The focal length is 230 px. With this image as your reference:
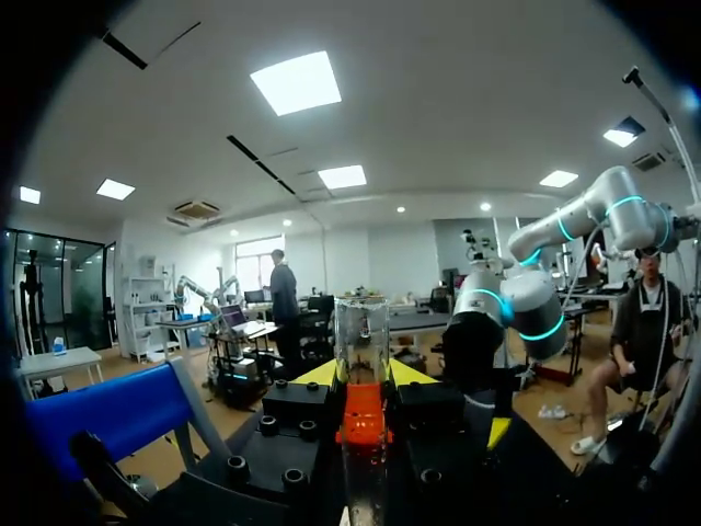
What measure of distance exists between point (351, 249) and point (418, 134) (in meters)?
3.34

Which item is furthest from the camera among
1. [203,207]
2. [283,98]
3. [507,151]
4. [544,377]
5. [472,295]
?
[203,207]

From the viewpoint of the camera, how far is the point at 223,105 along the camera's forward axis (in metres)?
1.31

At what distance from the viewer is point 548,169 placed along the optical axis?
2513mm

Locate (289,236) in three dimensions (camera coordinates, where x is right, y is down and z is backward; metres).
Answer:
(-1.708, -0.910, -5.270)

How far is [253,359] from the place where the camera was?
7.685 ft

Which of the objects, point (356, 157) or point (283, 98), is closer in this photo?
point (283, 98)

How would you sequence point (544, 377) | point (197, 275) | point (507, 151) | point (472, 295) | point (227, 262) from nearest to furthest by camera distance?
point (472, 295)
point (544, 377)
point (507, 151)
point (197, 275)
point (227, 262)

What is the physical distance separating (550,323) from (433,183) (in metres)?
3.65

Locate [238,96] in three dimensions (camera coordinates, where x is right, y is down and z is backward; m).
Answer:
(-1.004, -1.442, -1.268)

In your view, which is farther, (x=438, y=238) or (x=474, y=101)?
(x=438, y=238)

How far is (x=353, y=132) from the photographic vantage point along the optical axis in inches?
82.31

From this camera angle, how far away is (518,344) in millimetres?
2885

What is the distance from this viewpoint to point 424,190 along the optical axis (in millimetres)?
3700

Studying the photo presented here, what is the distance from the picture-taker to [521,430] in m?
0.33

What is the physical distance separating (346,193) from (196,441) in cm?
387.7

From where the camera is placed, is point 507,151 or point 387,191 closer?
point 507,151

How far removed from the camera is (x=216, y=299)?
269.7cm

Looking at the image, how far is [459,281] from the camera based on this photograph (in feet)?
16.45

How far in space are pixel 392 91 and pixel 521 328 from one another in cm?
201.1

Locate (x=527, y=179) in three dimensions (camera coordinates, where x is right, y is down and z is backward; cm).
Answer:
(280.9, -162.5, -298.0)

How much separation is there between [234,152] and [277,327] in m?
1.96

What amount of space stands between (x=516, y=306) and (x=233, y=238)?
5.94 meters
